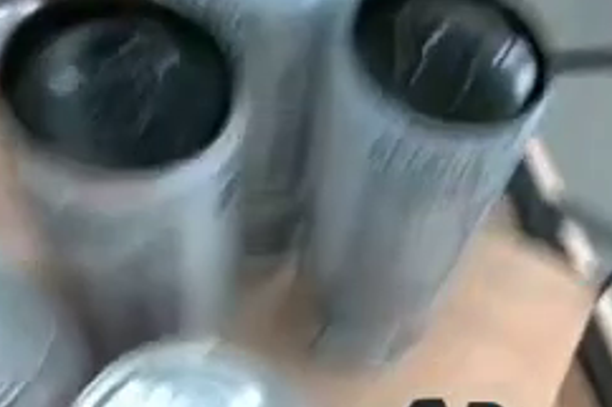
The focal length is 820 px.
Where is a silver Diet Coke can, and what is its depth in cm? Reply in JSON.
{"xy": [107, 82], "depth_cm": 18.3}
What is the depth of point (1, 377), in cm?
18.1
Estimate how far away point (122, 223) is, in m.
0.185
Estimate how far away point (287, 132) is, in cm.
25.6
